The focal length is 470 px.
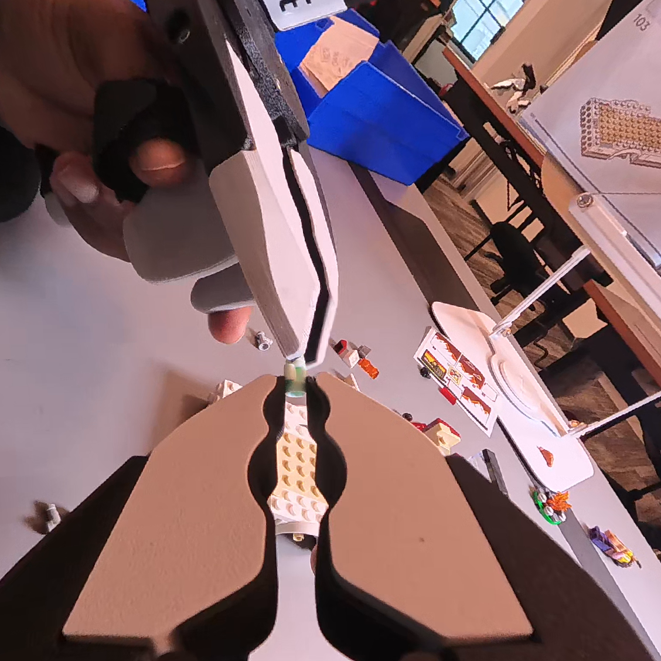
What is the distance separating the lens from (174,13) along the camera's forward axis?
141mm

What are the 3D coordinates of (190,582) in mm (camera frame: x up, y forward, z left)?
(-38, 63, 21)

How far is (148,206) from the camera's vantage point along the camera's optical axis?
0.511 ft

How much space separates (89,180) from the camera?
170mm

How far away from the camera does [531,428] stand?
48.2 centimetres

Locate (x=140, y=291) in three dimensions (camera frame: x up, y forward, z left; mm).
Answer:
(18, 251, 102)

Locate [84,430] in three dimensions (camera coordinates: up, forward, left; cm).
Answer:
(-4.1, 17.7, 9.9)

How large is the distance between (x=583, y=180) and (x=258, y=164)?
40.2 centimetres

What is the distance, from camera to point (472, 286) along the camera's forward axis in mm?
680

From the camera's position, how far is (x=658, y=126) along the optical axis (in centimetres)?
43.5

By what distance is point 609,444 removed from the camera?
11.081 feet

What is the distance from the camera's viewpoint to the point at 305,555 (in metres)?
0.205

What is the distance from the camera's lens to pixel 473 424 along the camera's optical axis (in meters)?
0.411
